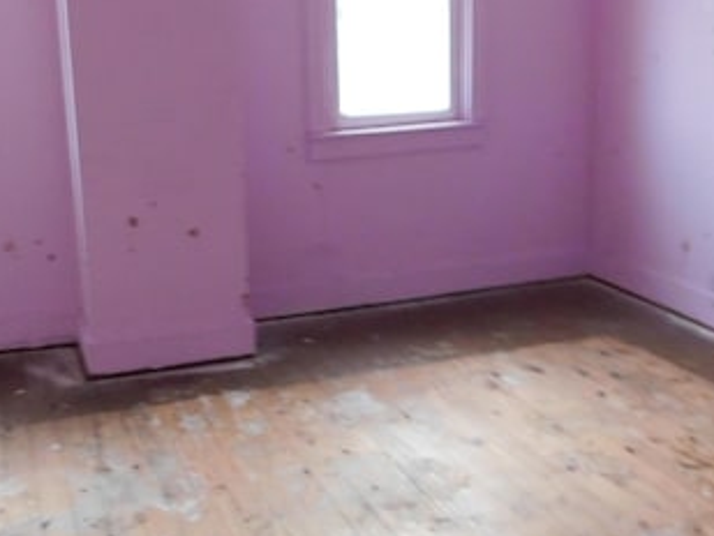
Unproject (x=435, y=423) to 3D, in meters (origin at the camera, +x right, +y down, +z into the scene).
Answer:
(0.27, 0.54, 3.35)

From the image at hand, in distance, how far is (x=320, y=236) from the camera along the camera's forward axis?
4.51 meters

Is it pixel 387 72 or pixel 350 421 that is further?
pixel 387 72

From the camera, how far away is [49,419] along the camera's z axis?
3.46m

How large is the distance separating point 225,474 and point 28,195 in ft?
5.59

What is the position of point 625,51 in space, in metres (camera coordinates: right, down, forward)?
(1.29, -1.04, 4.65)

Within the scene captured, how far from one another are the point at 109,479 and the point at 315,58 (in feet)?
7.02

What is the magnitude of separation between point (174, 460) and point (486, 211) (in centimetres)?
230

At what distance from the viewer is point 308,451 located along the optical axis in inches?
124

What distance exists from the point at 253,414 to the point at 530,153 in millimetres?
2158

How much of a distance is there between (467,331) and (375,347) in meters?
0.45

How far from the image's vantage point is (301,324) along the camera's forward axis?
4.44 meters

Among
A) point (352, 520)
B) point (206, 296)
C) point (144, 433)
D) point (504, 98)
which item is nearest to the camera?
point (352, 520)

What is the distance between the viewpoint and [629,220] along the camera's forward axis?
4765 millimetres

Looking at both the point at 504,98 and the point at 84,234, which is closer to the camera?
the point at 84,234

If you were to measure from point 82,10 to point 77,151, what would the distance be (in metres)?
0.52

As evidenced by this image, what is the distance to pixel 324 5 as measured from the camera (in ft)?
14.1

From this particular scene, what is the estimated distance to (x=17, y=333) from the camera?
163 inches

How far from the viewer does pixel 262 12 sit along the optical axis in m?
4.19

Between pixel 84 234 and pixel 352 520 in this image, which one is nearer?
pixel 352 520

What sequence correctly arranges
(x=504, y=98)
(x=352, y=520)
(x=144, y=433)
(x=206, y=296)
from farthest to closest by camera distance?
(x=504, y=98) → (x=206, y=296) → (x=144, y=433) → (x=352, y=520)

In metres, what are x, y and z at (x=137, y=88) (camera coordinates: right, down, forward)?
(-0.83, -0.68, 3.64)

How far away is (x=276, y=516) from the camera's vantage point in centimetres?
276
